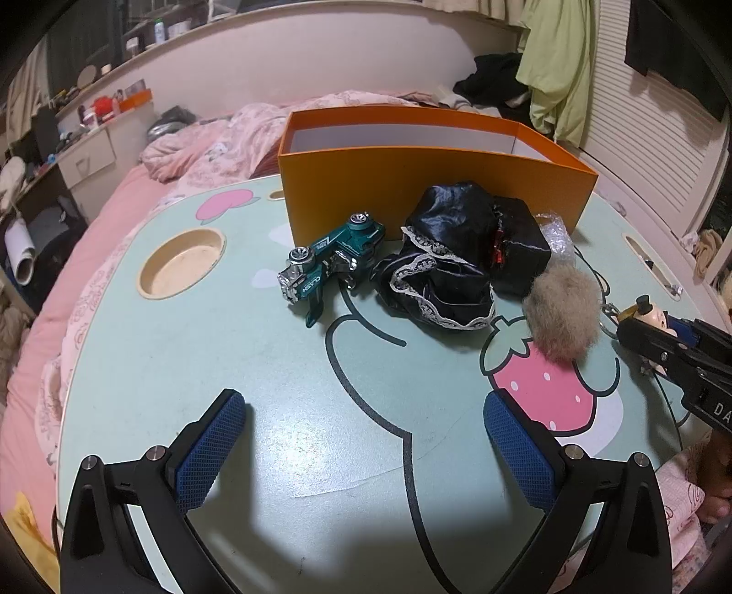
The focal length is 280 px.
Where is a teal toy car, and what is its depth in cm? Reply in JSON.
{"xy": [334, 265], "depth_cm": 14.0}
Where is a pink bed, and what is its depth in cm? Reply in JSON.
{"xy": [192, 142], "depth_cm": 67.5}
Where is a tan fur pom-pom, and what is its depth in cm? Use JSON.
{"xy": [561, 315], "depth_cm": 11.0}
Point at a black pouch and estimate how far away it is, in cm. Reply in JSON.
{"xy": [517, 242], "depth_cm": 12.6}
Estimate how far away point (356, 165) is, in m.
0.136
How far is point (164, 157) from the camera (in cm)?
65.7
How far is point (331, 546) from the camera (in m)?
0.075
